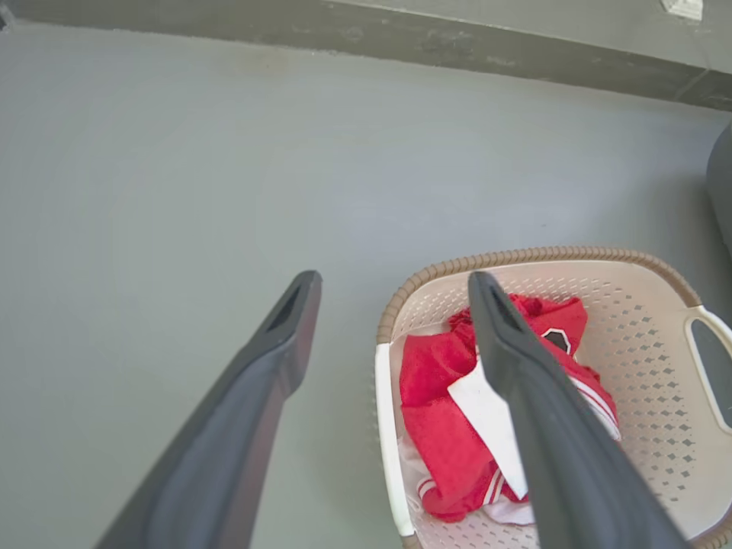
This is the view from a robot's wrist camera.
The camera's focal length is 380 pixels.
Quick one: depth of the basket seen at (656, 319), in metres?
About 0.317 m.
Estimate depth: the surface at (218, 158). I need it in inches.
Close to 16.9 in.
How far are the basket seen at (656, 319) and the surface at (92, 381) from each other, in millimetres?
About 511 mm, straight-line.
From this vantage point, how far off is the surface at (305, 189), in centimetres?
Roughly 43.1 cm from the viewpoint.
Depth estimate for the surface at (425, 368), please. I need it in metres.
Looks like 0.339 m.
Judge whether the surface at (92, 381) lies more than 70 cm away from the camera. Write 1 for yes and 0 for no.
0
